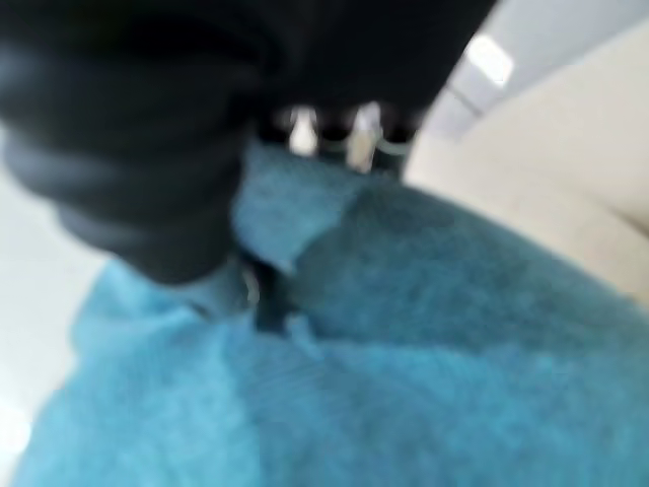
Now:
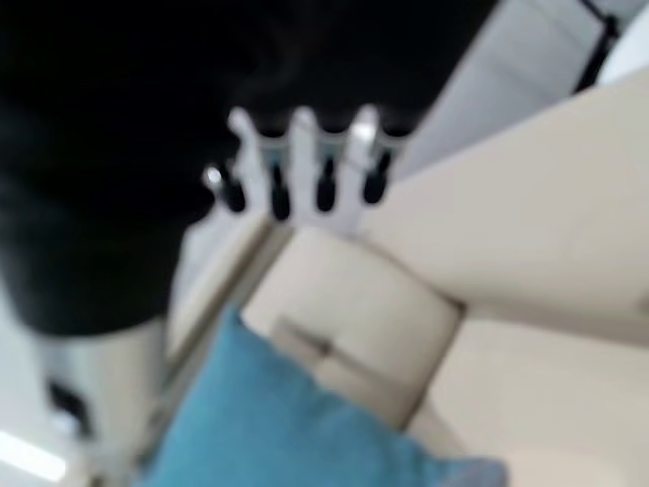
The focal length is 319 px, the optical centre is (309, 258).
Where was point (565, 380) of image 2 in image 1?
out of view
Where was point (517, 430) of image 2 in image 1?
out of view
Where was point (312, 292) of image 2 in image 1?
hidden
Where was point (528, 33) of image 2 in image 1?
out of view
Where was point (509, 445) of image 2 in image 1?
out of view
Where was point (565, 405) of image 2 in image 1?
out of view
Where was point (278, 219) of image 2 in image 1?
moved
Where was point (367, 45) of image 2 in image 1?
on the gripper
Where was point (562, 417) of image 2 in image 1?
out of view
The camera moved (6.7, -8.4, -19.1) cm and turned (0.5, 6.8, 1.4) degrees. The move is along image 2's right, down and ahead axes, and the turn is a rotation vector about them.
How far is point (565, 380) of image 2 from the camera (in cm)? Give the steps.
Same point in image 1: out of view, so can't triangulate
Depth by eye ≈ 34.6 cm
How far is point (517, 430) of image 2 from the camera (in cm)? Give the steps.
Same point in image 1: out of view, so can't triangulate
Depth by eye ≈ 35.9 cm
